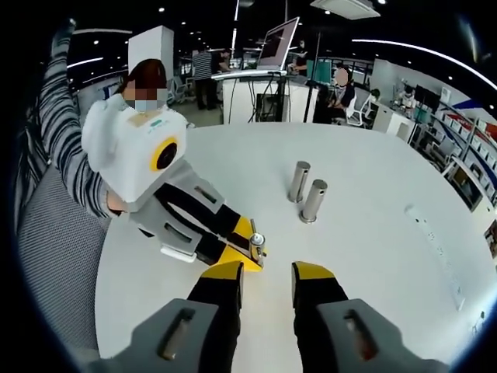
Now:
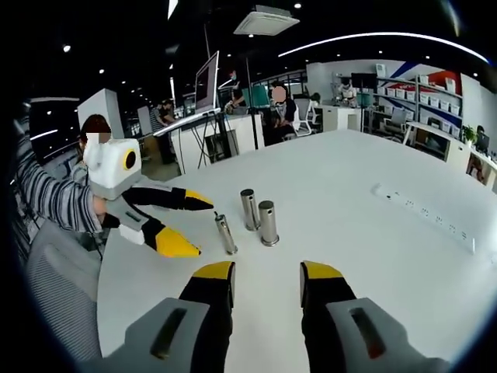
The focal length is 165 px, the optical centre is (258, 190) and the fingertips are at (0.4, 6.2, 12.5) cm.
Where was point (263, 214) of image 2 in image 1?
[313, 191]
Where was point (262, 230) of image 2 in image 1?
[304, 205]
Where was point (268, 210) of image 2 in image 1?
[320, 190]
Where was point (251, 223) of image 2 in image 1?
[294, 194]
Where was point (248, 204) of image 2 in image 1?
[300, 177]
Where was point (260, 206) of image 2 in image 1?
[314, 183]
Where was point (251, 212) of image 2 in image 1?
[299, 185]
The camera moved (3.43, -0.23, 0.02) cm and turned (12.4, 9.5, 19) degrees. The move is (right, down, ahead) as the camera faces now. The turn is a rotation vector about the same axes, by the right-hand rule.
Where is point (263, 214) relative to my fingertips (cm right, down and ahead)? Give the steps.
In image 1: (313, 191)
Lens distortion: too large to triangulate
Depth by eye ~ 20.1 cm
Right of the camera = (x - centre x) * depth / focal length = (263 - 258) * 20.1 / 165 = 0.6 cm
Down from the camera = (y - centre y) * depth / focal length = (214 - 190) * 20.1 / 165 = 2.9 cm
From the fingertips = (right, down, depth) - fingertips = (0.6, 2.9, 20.1) - (0.4, 6.2, 12.5) = (0.2, -3.3, 7.6) cm
Is that point where the fingertips would close? no
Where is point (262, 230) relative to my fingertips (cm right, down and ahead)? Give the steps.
In image 1: (304, 205)
Lens distortion: too large to triangulate
Depth by eye ~ 21.8 cm
Right of the camera = (x - centre x) * depth / focal length = (262 - 258) * 21.8 / 165 = 0.5 cm
Down from the camera = (y - centre y) * depth / focal length = (230 - 190) * 21.8 / 165 = 5.3 cm
From the fingertips = (right, down, depth) - fingertips = (0.5, 5.3, 21.8) - (0.4, 6.2, 12.5) = (0.1, -0.9, 9.3) cm
Is that point where the fingertips would close? no
